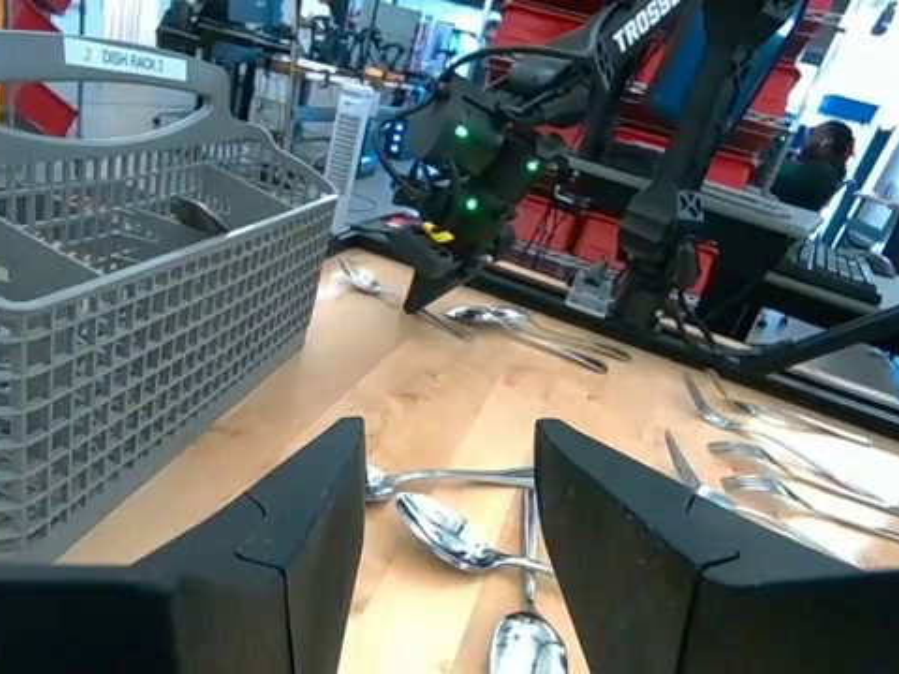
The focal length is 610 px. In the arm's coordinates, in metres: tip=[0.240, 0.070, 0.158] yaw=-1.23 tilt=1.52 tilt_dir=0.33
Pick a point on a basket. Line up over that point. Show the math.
Basket: pixel (60, 326)
Going straight down, the gripper lands: below the image
Error right in the image ≈ -0.128 m
Error up in the image ≈ 0.113 m
Image right, in the arm's axes = (cos(yaw), sin(yaw)) = (cos(-1.23), sin(-1.23)) = (0.334, -0.942)
Image up, in the arm's axes = (-sin(yaw), cos(yaw)) = (0.942, 0.334)
Move = error right * image right + error up * image up = -0.128 * (0.334, -0.942) + 0.113 * (0.942, 0.334) = (0.064, 0.158) m
New position = tip + move = (0.240, 0.070) + (0.064, 0.158) = (0.304, 0.228) m
Length of the move = sqrt(0.064^2 + 0.158^2) = 0.170 m
Lined up already (within 0.02 m)? 0.170 >= 0.02, so no
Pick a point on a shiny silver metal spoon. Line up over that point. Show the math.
Shiny silver metal spoon: pixel (527, 639)
Going straight down, the gripper lands: below the image
Error right in the image ≈ 0.086 m
Error up in the image ≈ 0.110 m
Image right, in the arm's axes = (cos(yaw), sin(yaw)) = (cos(-1.23), sin(-1.23)) = (0.334, -0.942)
Image up, in the arm's axes = (-sin(yaw), cos(yaw)) = (0.942, 0.334)
Move = error right * image right + error up * image up = 0.086 * (0.334, -0.942) + 0.110 * (0.942, 0.334) = (0.132, -0.044) m
New position = tip + move = (0.240, 0.070) + (0.132, -0.044) = (0.372, 0.026) m
Length of the move = sqrt(0.132^2 + (-0.044)^2) = 0.139 m
Lined up already (within 0.02 m)? 0.139 >= 0.02, so no
